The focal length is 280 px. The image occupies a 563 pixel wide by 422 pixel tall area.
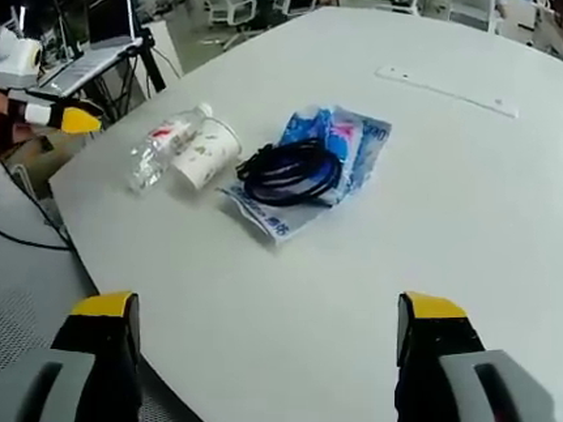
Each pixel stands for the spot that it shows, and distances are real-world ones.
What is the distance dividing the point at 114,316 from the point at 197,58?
3.402 m

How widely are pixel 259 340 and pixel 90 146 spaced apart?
53.6 centimetres

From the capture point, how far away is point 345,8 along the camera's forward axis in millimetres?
881

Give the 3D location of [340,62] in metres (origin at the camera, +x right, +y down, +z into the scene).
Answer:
(0.134, -0.319, 0.529)

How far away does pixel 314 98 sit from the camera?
1.453 feet

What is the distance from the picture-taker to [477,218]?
25.1 centimetres

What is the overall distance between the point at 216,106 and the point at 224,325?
0.399 m

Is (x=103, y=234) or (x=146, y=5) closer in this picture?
(x=103, y=234)

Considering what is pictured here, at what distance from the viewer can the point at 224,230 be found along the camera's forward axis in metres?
0.302

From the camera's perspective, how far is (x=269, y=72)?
0.542m

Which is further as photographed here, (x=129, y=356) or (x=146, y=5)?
(x=146, y=5)

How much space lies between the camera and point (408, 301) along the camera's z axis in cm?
10.0

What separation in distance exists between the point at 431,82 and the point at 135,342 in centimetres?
56.4

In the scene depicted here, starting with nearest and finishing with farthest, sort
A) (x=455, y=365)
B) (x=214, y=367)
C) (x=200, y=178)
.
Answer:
(x=455, y=365) → (x=214, y=367) → (x=200, y=178)

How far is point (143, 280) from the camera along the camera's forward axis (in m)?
0.273

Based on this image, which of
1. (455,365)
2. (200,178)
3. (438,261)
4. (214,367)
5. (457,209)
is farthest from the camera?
(200,178)

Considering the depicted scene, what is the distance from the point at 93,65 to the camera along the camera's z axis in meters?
0.428

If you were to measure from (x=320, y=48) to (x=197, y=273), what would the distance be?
594 millimetres

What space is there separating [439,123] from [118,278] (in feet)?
1.594

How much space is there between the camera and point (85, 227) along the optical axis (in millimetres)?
335

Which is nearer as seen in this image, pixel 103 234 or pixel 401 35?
pixel 103 234

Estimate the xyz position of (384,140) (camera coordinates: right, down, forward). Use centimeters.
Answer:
(13.2, -8.6, 32.4)

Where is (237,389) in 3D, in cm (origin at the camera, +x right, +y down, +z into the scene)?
(-3.3, 15.2, 19.4)
